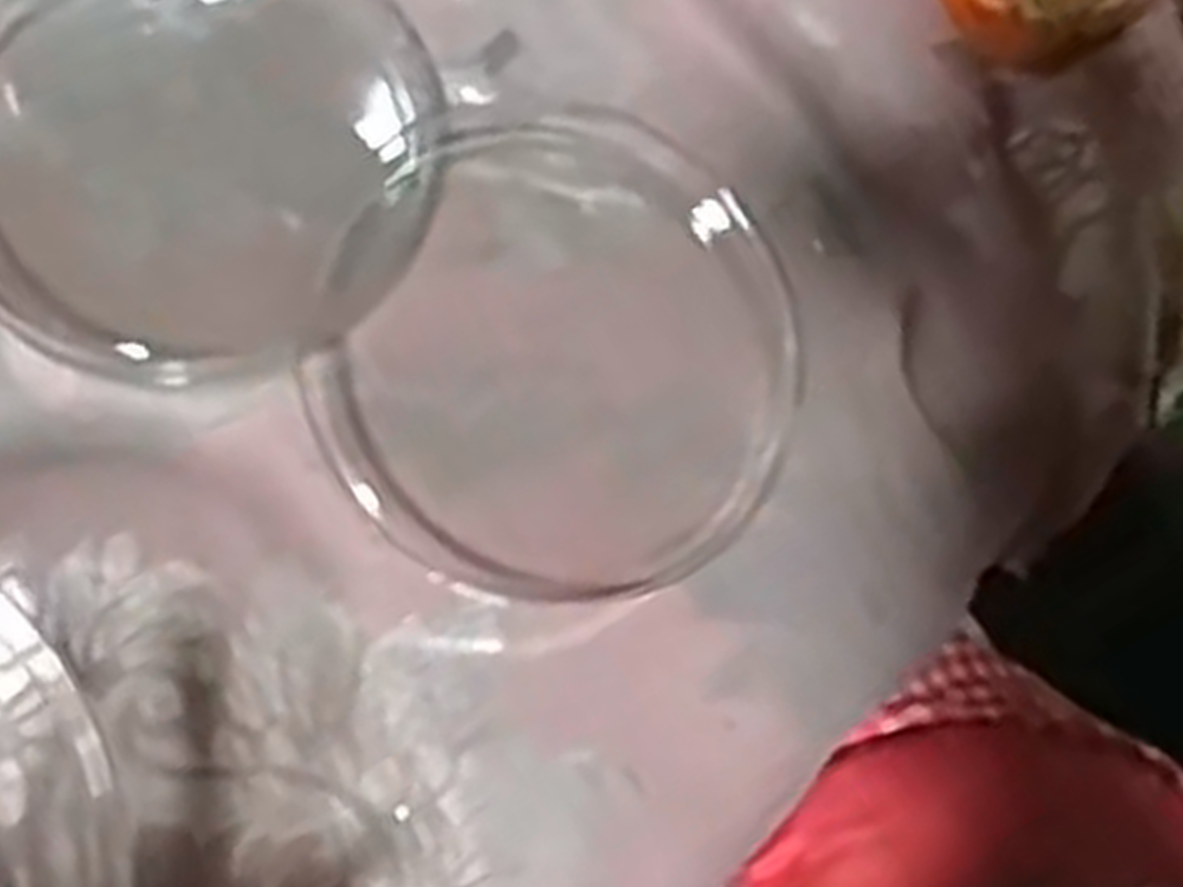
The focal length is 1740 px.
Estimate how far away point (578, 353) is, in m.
0.445
